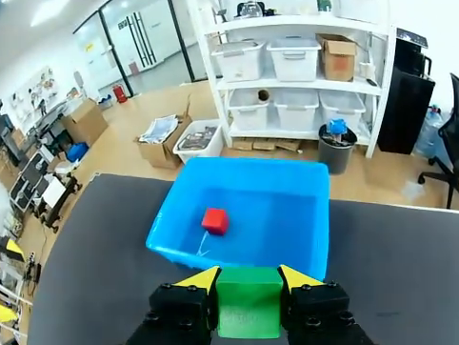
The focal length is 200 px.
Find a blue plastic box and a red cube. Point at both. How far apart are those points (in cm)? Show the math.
Blue plastic box: pixel (274, 199), depth ≈ 33.0 cm
Red cube: pixel (215, 221), depth ≈ 28.6 cm
Difference across the image ≈ 9.4 cm
Depth difference = 33.0 - 28.6 = 4.4 cm
Straight-line distance = √(difference across the image² + depth difference²) = √(9.4² + 4.4²) = 10.4 cm
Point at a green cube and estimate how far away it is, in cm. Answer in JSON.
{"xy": [247, 290], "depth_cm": 8.8}
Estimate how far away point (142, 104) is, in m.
2.589
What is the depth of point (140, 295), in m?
0.249
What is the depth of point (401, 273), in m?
0.224
